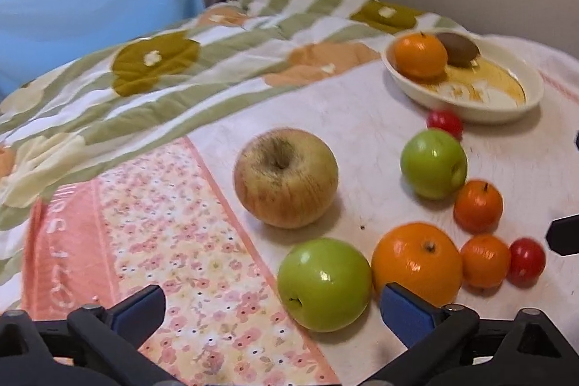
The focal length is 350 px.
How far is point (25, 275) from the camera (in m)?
0.226
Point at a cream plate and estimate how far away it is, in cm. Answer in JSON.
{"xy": [501, 111], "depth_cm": 27.0}
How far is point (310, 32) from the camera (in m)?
0.850
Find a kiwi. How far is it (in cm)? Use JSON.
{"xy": [462, 51], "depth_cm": 36.0}
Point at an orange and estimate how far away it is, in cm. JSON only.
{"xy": [417, 256], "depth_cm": 18.5}
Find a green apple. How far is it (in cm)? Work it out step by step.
Location: (325, 276)
Endpoints: (291, 250), (358, 316)
Apparent span = sqrt((358 - 291)^2 + (316 - 250)^2) = 94 px
Actual span: about 5.4 cm
Distance from the camera = focal length * actual span / apparent span = 350 * 5.4 / 94 = 20.1 cm
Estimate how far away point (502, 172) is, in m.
0.268
